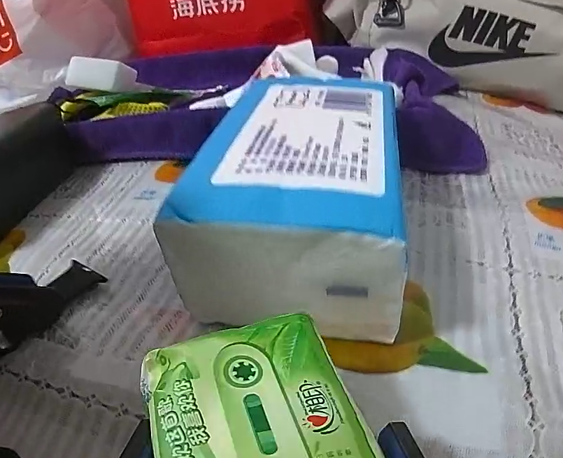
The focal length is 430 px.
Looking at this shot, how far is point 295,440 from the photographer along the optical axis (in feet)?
0.292

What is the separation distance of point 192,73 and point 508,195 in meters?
0.355

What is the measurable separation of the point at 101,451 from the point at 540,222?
0.258 metres

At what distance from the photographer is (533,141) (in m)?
0.328

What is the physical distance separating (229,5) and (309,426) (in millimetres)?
491

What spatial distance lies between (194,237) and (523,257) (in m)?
0.167

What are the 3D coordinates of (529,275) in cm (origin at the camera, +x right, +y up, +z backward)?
(12.5, -1.8, -19.1)

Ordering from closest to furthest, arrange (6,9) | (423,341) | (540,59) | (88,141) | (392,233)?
(392,233)
(423,341)
(88,141)
(540,59)
(6,9)

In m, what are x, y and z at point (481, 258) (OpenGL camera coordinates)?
(0.102, -0.011, -0.204)

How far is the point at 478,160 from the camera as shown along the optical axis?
0.279m

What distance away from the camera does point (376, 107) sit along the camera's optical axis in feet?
0.701

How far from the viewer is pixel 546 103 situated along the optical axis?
1.339 ft

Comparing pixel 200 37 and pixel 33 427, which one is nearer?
pixel 33 427

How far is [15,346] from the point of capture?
0.171 m

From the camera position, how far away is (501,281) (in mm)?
189

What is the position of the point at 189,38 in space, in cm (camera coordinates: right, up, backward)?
(-11.1, 24.5, -49.9)

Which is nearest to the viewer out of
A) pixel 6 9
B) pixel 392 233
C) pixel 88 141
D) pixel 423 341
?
pixel 392 233

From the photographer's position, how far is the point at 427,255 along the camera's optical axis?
20.8cm

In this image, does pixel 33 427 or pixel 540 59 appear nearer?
pixel 33 427

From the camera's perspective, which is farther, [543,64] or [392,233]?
[543,64]

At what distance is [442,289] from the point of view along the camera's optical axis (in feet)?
0.614

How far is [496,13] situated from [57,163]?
439mm

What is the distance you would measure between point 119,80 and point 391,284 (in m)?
0.336
